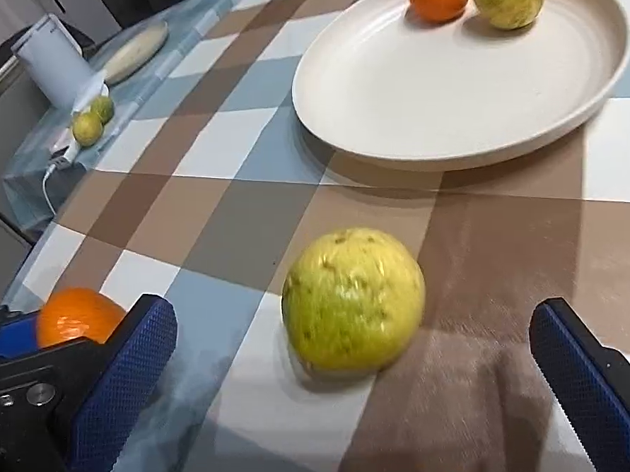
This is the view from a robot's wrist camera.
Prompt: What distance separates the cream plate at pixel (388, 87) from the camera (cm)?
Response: From the lens, the cream plate at pixel (388, 87) is about 25.6 centimetres away.

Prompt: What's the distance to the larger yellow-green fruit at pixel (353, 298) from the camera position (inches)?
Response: The larger yellow-green fruit at pixel (353, 298) appears at a camera distance of 5.0 inches.

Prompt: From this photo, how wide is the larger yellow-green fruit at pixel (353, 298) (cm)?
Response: The width of the larger yellow-green fruit at pixel (353, 298) is 4.6 centimetres.

